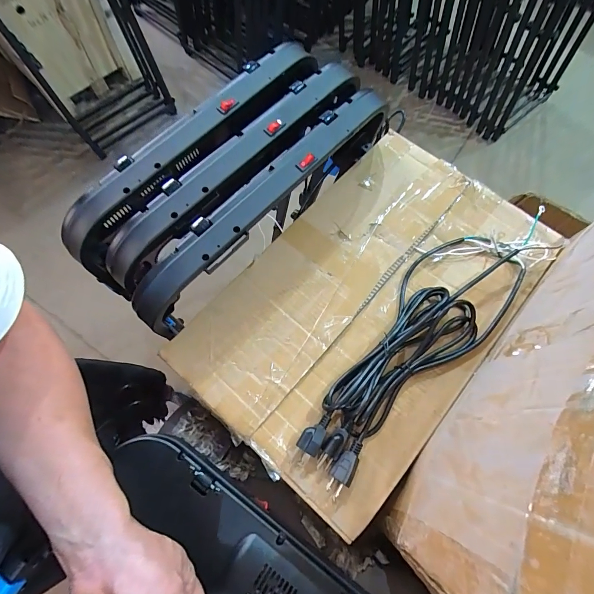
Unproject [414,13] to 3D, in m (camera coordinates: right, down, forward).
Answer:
(0.596, -1.439, 1.722)

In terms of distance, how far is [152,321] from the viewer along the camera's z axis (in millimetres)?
424

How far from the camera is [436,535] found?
12.30 inches

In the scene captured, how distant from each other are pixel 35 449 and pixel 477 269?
23.30 inches

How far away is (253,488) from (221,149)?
0.464m

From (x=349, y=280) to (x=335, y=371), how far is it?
0.138 metres

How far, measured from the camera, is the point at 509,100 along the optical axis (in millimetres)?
1659

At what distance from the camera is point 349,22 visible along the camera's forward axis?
2.008 m

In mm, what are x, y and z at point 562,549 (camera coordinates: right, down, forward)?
(150, 143, 192)

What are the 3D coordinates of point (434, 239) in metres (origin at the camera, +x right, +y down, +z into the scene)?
(0.217, -0.091, 0.535)

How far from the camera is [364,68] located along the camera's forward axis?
6.150 ft

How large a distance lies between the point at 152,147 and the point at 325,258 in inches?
11.10

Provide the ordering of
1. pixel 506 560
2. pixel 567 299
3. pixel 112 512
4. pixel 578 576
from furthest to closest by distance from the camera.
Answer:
pixel 567 299 → pixel 112 512 → pixel 506 560 → pixel 578 576

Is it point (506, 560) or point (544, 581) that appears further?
point (506, 560)

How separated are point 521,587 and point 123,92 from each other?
2.489m

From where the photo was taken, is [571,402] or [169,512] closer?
[571,402]

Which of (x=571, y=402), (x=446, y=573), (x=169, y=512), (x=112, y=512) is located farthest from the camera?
(x=169, y=512)

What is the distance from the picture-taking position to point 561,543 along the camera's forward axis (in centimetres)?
19.4

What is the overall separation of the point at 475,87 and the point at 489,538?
203.6 centimetres

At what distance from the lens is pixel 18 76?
1852 mm

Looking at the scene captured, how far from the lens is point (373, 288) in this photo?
19.90 inches

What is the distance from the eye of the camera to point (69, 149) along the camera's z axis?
70.66 inches

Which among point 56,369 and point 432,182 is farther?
point 432,182
